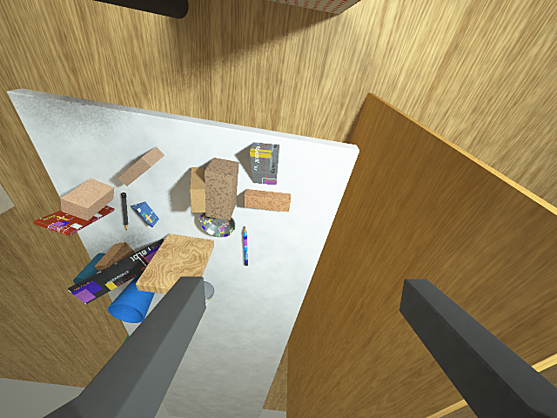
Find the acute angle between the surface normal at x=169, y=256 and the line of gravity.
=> 90°
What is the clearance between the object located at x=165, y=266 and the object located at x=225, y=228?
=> 31 mm
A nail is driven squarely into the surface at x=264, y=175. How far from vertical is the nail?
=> 27°
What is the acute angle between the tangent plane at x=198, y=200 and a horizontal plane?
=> 19°
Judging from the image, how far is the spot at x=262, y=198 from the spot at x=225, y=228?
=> 129 mm
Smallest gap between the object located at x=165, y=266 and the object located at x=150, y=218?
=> 42 mm
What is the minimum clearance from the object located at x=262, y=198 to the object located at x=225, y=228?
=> 40 mm
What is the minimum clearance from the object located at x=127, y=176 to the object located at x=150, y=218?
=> 65 mm
